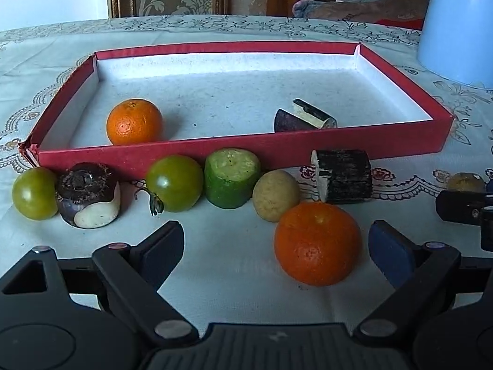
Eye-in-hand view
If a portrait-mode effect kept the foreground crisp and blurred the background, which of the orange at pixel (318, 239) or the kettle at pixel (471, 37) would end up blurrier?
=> the kettle
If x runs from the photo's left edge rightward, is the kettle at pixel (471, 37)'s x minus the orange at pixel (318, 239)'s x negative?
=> no
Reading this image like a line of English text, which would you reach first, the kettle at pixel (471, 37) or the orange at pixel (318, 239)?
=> the orange
